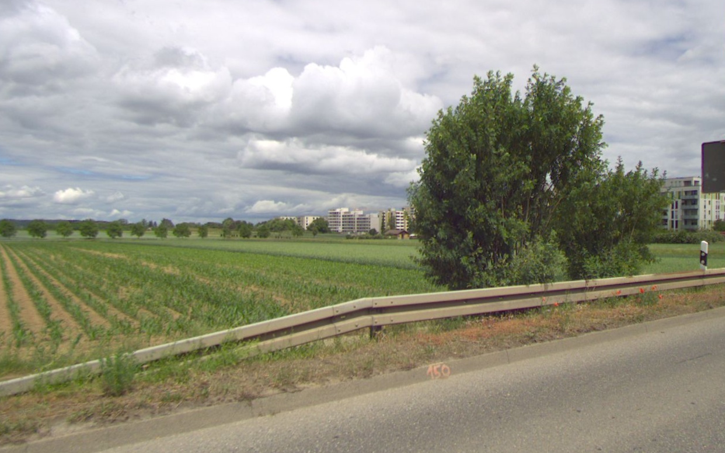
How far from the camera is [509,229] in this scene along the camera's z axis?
8031 mm

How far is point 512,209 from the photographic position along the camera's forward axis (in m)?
9.32

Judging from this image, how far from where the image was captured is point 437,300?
6.99 metres

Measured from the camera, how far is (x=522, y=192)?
806 centimetres

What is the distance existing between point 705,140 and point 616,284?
7109mm

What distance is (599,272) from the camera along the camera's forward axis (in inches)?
380

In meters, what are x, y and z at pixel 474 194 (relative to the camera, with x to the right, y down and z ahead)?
(1.63, -0.45, 8.20)

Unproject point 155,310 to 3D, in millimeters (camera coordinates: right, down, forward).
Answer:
(-6600, 2590, 19474)

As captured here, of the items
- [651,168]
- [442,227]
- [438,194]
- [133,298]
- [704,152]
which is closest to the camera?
[442,227]

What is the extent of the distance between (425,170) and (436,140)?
47cm

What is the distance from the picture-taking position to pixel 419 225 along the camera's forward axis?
844 centimetres

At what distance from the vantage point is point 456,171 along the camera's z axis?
8022 millimetres

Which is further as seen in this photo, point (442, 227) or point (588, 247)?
point (588, 247)

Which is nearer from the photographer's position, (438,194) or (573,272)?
(438,194)

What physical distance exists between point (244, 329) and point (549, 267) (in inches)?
372

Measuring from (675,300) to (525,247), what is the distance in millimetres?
3372

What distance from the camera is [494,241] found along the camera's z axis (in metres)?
8.21

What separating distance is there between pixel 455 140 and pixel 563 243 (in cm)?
351

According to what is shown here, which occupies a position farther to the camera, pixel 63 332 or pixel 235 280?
pixel 235 280

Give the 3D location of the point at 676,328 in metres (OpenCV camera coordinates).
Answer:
(4.62, 1.45, 8.10)

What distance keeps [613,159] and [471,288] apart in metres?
3.37

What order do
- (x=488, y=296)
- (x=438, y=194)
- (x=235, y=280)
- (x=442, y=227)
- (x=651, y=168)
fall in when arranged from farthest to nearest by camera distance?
1. (x=235, y=280)
2. (x=651, y=168)
3. (x=438, y=194)
4. (x=442, y=227)
5. (x=488, y=296)

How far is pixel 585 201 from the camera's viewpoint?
8.44 meters
